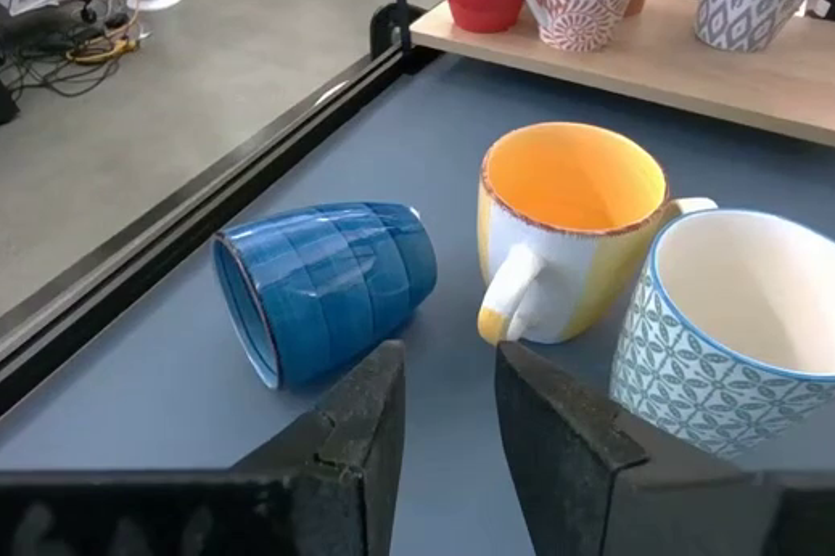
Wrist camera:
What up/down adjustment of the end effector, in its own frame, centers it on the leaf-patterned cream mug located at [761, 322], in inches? down: 1.8 in
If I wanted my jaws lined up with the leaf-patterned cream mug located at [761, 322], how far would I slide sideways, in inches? right: 6.0 in
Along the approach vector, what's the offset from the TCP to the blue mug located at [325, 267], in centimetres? about 13.1 cm
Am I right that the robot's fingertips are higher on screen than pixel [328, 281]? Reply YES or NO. NO
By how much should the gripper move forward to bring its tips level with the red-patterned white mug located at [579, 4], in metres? about 0.369 m
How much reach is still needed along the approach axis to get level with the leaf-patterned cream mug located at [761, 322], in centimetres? about 11.8 cm
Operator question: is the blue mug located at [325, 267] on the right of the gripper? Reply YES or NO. NO
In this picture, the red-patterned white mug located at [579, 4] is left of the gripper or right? right
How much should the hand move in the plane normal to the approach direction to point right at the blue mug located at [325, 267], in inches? left: 1.8 in, then down: 1.0 in
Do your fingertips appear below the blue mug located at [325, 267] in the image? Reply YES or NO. YES
